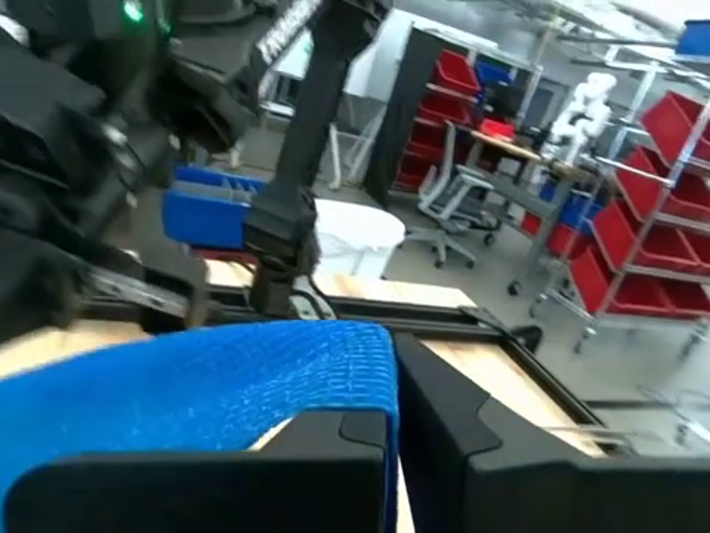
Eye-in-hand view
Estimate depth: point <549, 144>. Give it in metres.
Approx. 3.269 metres.
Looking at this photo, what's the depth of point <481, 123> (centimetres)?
Approx. 413.9 centimetres.
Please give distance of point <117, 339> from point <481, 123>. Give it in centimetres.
Approx. 409.9 centimetres.
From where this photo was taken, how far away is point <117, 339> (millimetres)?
Approx. 488 millimetres.
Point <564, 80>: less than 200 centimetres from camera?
No.
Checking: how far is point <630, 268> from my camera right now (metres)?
Approx. 2.822 metres.
